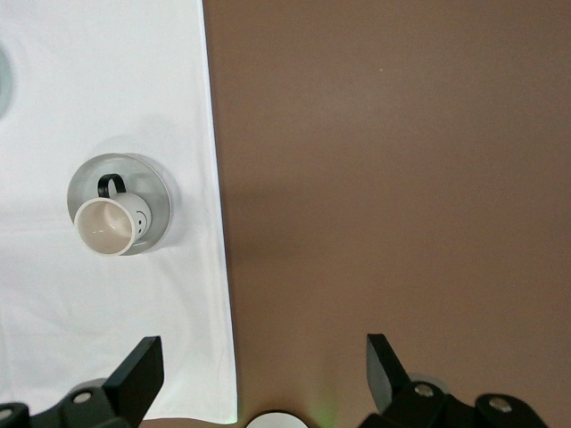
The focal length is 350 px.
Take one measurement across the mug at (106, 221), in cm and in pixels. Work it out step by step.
Physical span ≈ 10.9 cm
Opposite edges: (84, 243), (134, 194)
Span in the image = √((134 − 84)² + (243 − 194)²) = 70 px
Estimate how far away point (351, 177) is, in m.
0.60
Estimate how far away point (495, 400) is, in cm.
9.6
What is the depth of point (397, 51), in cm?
55.8
